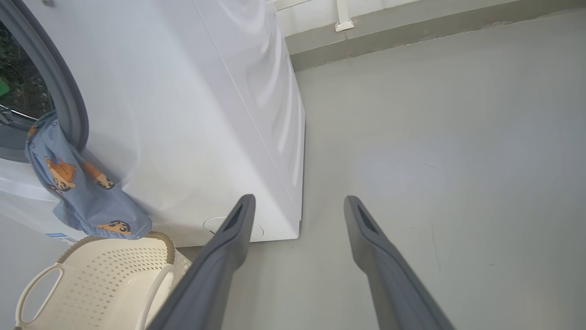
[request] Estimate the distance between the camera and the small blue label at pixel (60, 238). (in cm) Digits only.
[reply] 46.7
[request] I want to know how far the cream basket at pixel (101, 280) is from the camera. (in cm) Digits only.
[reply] 44.0
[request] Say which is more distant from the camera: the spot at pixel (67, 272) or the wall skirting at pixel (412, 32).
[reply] wall skirting at pixel (412, 32)
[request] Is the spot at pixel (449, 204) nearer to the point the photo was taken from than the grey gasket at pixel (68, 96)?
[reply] No
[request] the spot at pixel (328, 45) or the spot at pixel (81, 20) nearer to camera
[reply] spot at pixel (81, 20)
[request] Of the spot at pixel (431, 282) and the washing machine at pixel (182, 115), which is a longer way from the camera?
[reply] spot at pixel (431, 282)
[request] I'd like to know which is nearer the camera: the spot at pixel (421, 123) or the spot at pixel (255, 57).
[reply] spot at pixel (255, 57)
